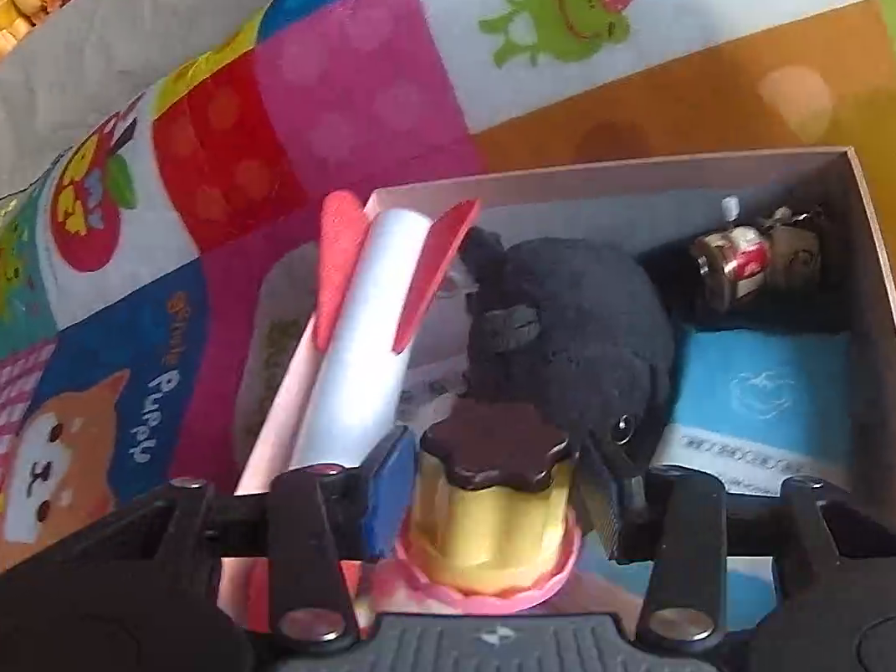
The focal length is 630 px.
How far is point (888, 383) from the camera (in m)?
0.154
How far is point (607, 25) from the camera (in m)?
0.260
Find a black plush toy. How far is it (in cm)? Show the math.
Position in the image: (570, 327)
Edge pixels: (470, 329), (673, 350)
Apparent span = √((673 − 470)² + (350 − 329)²) = 204 px
True span ≈ 6.5 cm
Depth = focal length × true span ÷ apparent span = 630 × 6.5 ÷ 204 = 20.1 cm
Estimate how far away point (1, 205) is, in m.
1.109
